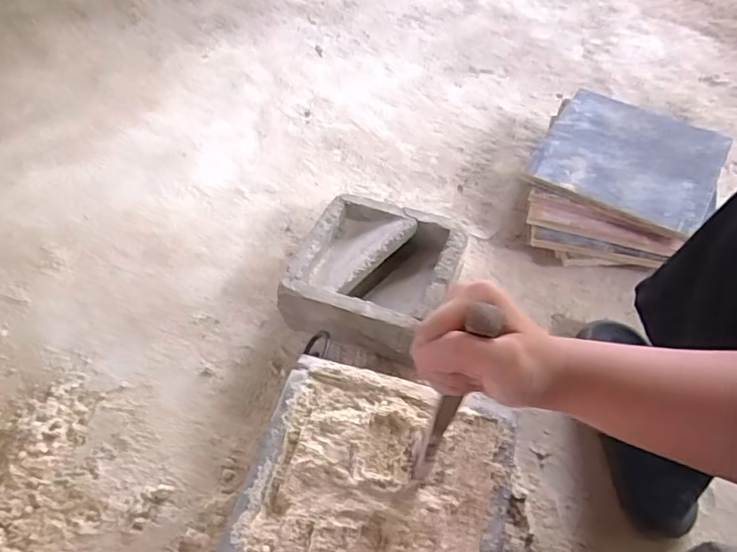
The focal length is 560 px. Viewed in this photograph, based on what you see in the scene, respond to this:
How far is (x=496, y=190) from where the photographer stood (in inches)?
36.82

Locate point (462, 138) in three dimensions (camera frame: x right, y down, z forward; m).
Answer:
(0.170, -0.249, 1.010)

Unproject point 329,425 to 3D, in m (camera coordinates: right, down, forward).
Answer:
(-0.038, 0.149, 0.554)

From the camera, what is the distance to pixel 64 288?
31.24 inches

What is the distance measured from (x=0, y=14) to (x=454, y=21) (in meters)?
1.001

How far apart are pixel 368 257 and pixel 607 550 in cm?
43.6

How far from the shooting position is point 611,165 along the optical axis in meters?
0.830

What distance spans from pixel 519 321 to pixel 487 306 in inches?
0.98

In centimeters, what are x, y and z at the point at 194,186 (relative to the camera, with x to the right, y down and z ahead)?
(-28.0, -14.3, 89.4)

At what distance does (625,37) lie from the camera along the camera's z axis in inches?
48.24

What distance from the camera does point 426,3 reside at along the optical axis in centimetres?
127.7

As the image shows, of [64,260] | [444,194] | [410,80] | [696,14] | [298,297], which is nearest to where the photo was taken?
[298,297]

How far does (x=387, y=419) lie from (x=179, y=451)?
27.3 centimetres

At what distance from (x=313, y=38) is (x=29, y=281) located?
2.372ft

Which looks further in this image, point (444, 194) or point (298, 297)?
point (444, 194)

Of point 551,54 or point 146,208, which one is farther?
point 551,54

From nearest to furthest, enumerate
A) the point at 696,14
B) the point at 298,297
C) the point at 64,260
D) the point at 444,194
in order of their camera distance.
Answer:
the point at 298,297 → the point at 64,260 → the point at 444,194 → the point at 696,14

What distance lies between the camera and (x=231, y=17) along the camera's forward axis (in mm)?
1201

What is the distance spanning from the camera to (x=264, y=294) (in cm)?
80.1

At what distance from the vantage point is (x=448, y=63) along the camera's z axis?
45.30 inches

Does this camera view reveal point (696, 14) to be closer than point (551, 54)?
No

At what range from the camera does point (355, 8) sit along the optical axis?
1249 mm

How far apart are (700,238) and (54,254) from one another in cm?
82.6
